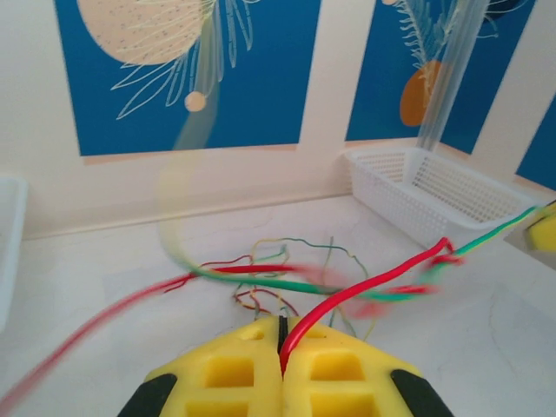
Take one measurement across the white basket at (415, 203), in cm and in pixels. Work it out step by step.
Real size ≈ 30.9 cm
Edges: (350, 165), (493, 227)
Size in pixels = sqrt((493 - 350)^2 + (227 - 165)^2) = 156 px
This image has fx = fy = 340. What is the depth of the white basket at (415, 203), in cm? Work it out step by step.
Depth = focal length * real size / size in pixels = 340 * 30.9 / 156 = 67.3 cm
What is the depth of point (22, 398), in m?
0.336
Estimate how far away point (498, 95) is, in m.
0.752
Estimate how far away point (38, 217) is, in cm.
56.2
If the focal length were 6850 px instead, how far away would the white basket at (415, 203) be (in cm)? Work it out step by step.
Depth = focal length * real size / size in pixels = 6850 * 30.9 / 156 = 1356.8 cm
